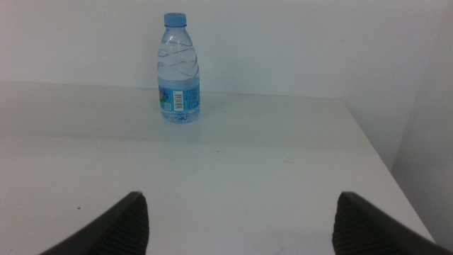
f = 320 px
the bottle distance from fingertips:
39.2 cm
